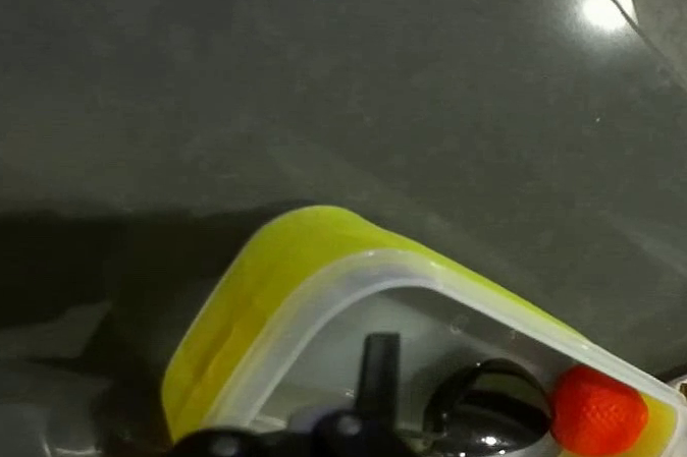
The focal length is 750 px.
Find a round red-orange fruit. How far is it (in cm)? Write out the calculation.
Pixel: (601, 411)
Edges: (552, 396), (637, 437)
Size in the image = √((637 - 552)² + (437 - 396)²) = 94 px
Actual size ≈ 4.4 cm
Depth = focal length × actual size / size in the image = 750 × 4.4 / 94 = 35.1 cm
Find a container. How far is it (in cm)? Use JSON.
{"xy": [329, 279], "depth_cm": 20.3}
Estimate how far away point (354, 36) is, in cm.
23.7
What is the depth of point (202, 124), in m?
0.229
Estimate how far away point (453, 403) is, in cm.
31.3
